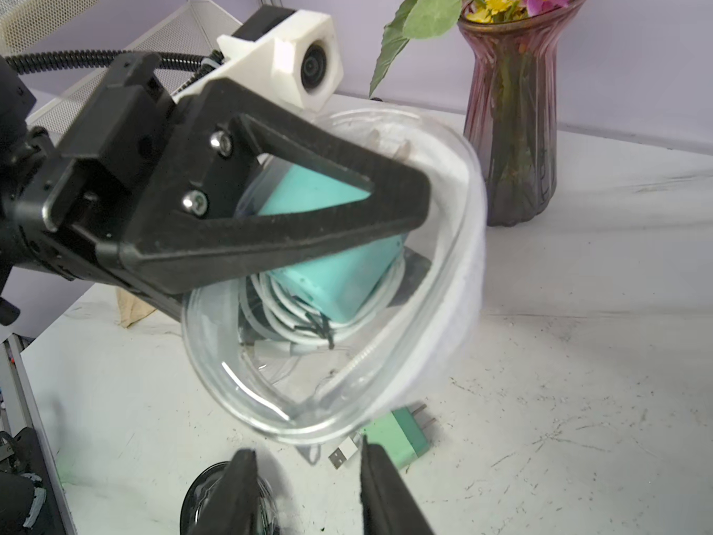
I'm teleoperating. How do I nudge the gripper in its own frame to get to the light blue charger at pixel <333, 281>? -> right 0.8 centimetres, up 3.8 centimetres, forward 2.7 centimetres
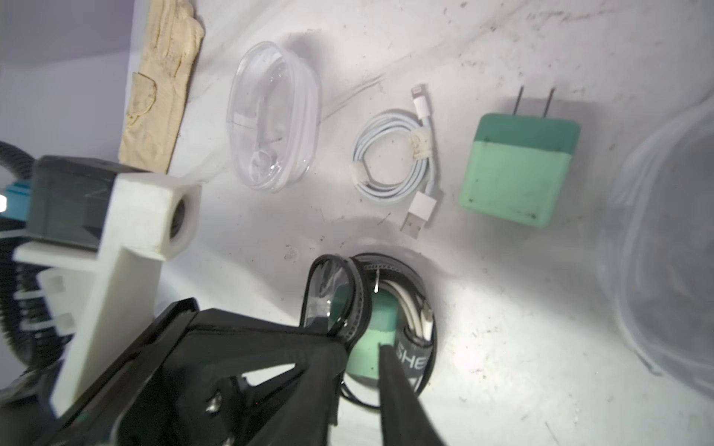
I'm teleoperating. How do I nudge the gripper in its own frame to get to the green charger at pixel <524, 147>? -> right 7.8 centimetres, up 6.3 centimetres, forward 5.5 centimetres
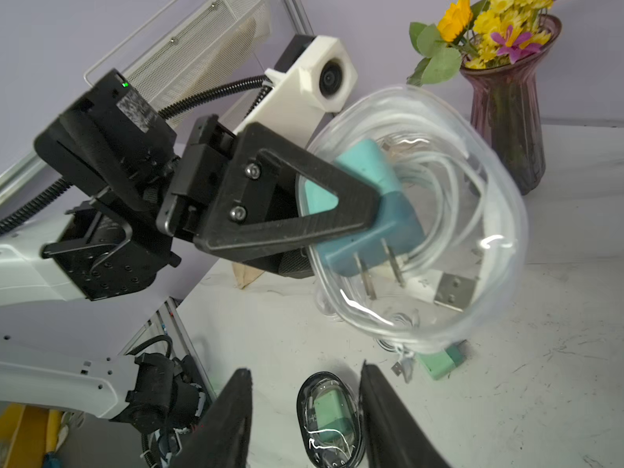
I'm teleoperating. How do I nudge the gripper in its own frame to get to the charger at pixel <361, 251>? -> right 2.3 centimetres, up 3.4 centimetres, forward 2.9 centimetres
